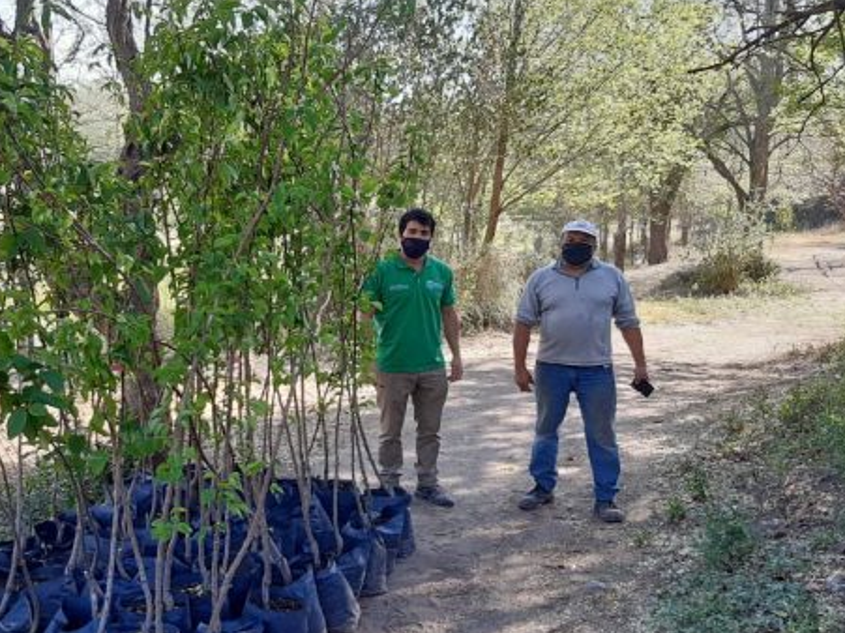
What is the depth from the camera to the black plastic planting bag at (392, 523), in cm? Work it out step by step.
Edge pixels: (389, 488), (396, 558)
Actual size across the line of sight: about 35.8 cm
Size in pixels = sqrt((396 - 389)^2 + (558 - 488)^2) = 70 px
Focal length: about 880 px
Depth = focal length * actual size / size in pixels = 880 * 35.8 / 70 = 450.1 cm
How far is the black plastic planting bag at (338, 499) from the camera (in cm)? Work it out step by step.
Edge pixels: (312, 492), (359, 492)
Actual size across the line of sight: about 24.0 cm
Size in pixels = 359 - 312 = 47 px
Depth = focal length * actual size / size in pixels = 880 * 24.0 / 47 = 449.4 cm
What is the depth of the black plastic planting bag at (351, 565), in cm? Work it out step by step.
Edge pixels: (358, 529), (358, 597)
Actual size across the line of sight: about 29.4 cm
Size in pixels = 597 - 529 = 68 px
Depth = focal length * actual size / size in pixels = 880 * 29.4 / 68 = 380.5 cm
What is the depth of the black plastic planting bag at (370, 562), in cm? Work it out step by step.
Edge pixels: (363, 530), (379, 595)
Actual size across the line of sight: about 31.0 cm
Size in pixels = sqrt((379 - 363)^2 + (595 - 530)^2) = 67 px
Depth = focal length * actual size / size in pixels = 880 * 31.0 / 67 = 407.2 cm
